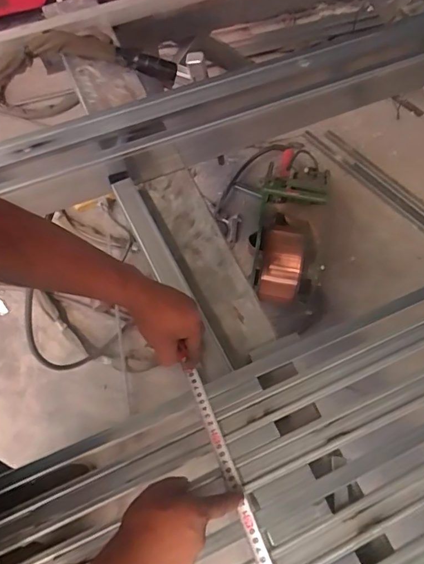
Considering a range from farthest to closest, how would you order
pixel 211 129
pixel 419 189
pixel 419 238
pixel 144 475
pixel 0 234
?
pixel 419 189
pixel 419 238
pixel 211 129
pixel 144 475
pixel 0 234

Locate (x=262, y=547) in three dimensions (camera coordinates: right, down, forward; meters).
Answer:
(0.058, 0.310, 0.565)

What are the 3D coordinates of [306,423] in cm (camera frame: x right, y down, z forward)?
(12.9, 19.0, 63.6)

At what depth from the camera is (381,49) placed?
96.7cm

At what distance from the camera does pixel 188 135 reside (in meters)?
0.85

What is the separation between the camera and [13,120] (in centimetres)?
200.5

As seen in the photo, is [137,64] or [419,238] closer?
[137,64]

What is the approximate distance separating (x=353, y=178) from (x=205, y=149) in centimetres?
108.9

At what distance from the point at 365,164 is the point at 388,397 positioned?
1.40 meters

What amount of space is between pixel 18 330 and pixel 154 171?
92.8 centimetres

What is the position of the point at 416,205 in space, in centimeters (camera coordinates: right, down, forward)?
(81.4, -31.0, 176.9)

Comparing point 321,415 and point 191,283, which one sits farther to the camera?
point 191,283

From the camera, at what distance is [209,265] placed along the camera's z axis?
800 mm

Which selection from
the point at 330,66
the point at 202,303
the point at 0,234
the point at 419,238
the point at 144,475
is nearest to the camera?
the point at 0,234

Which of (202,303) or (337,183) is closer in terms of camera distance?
(202,303)

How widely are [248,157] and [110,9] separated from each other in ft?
2.82

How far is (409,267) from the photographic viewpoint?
1669mm

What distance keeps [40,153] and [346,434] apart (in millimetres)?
715

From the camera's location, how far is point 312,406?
65.1 cm

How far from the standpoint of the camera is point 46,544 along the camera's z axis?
58.2cm

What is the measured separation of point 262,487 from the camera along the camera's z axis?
0.59m

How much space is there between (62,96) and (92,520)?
195.4 centimetres

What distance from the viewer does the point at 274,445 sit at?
618mm
